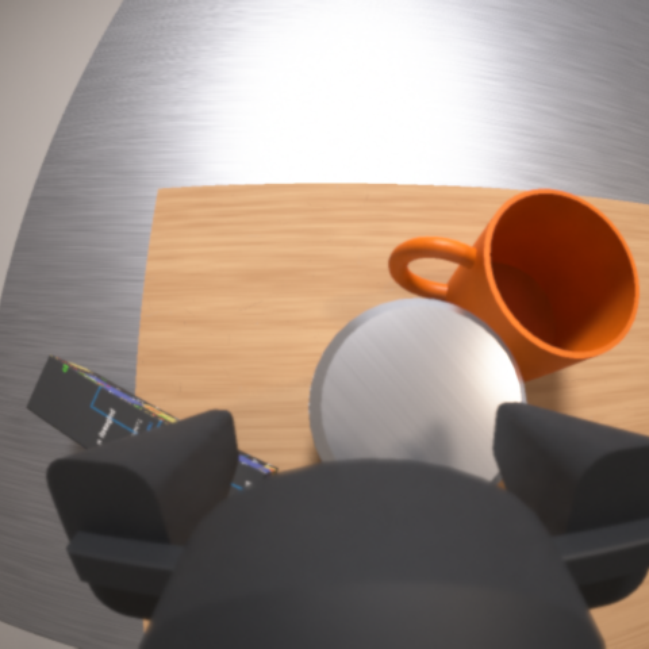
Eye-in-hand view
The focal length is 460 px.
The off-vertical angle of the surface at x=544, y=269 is 1 degree.
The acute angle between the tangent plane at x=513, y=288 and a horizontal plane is 0 degrees.
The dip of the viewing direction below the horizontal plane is 75 degrees.
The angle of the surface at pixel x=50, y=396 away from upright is 90 degrees.
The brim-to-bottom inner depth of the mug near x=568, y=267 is 83 mm.
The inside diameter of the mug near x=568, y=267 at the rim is 76 mm.
